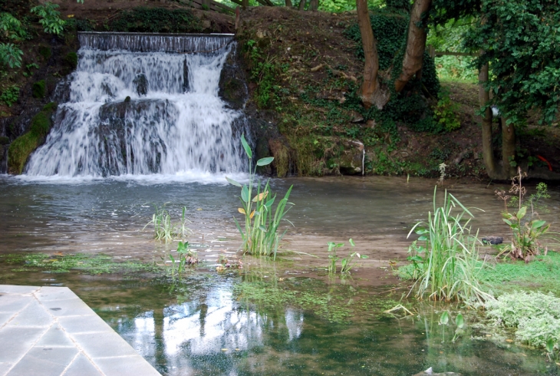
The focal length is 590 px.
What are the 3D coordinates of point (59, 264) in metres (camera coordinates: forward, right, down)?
(5.91, -2.19, 0.76)

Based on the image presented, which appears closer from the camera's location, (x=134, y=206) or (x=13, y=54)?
(x=134, y=206)

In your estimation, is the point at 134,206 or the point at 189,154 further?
the point at 189,154

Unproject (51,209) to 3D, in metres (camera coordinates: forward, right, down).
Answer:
(9.98, -3.84, 0.37)

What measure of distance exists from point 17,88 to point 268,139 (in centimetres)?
741

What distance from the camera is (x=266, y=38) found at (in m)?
18.2

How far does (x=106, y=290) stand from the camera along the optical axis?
502 centimetres

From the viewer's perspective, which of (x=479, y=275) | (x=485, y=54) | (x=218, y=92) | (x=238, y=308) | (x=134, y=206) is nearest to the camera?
(x=238, y=308)

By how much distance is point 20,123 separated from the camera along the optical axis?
1569cm

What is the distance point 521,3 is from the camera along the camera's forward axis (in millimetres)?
11344

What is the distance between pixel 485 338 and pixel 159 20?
1854cm

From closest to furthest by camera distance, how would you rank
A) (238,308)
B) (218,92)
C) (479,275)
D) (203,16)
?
(238,308)
(479,275)
(218,92)
(203,16)

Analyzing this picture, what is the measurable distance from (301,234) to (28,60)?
504 inches

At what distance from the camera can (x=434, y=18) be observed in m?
13.9

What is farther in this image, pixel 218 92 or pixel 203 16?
pixel 203 16

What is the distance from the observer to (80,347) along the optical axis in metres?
3.41

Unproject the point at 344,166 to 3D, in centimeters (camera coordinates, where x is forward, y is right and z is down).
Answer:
(1581, 170, -56)

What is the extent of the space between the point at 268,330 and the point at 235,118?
41.0 ft

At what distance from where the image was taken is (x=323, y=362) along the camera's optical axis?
372cm

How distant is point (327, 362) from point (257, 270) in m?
2.18

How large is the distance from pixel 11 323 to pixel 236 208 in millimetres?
7026

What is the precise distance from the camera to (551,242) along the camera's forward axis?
771cm

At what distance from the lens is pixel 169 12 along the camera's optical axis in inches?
813
